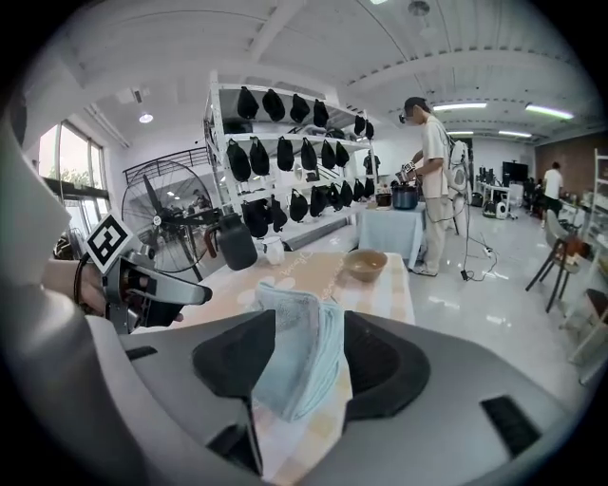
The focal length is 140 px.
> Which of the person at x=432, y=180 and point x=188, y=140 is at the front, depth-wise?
person at x=432, y=180
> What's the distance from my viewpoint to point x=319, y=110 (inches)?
42.3
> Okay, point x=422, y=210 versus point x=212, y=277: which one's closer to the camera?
point x=212, y=277
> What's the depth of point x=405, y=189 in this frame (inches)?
47.8
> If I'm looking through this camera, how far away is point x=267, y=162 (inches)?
36.9
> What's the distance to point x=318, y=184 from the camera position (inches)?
51.2
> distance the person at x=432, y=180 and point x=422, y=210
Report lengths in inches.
13.5
